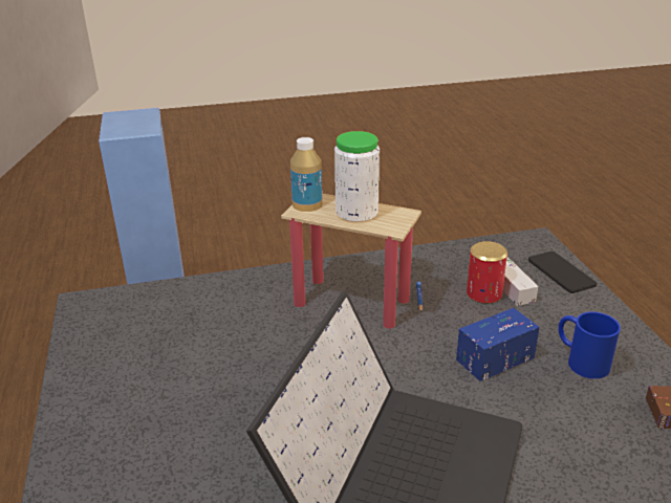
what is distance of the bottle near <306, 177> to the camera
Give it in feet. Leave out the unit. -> 4.3
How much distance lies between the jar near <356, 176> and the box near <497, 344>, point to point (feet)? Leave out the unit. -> 1.3
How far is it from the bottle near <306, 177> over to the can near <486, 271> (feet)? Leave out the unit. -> 1.3
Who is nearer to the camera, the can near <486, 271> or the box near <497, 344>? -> box
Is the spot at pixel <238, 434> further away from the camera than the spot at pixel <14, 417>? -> no
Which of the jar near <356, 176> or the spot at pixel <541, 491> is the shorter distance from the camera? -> spot at pixel <541, 491>
